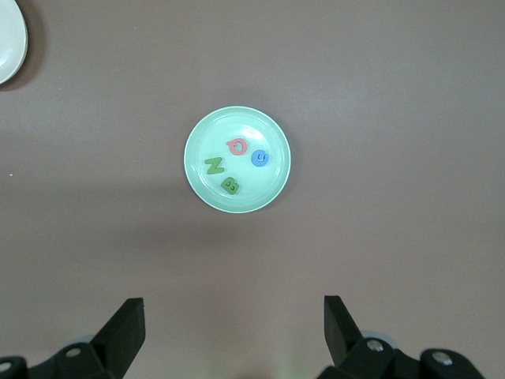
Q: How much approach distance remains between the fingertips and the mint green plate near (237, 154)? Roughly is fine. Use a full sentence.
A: The along-axis distance from the fingertips to the mint green plate near (237, 154) works out to 433 millimeters.
